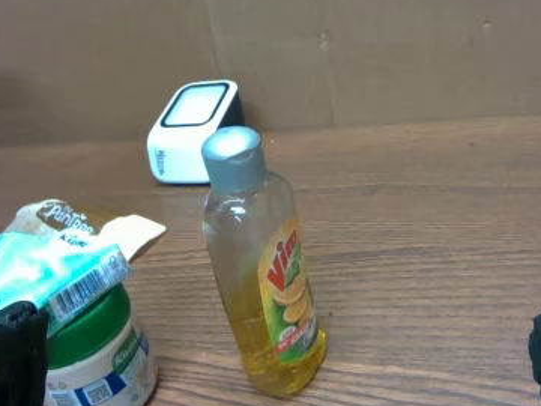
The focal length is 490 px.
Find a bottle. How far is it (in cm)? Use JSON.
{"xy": [253, 241], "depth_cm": 25.4}
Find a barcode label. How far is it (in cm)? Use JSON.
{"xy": [66, 403], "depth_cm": 27.7}
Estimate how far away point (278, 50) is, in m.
0.627
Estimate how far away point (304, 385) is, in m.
0.299
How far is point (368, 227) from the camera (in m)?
0.436
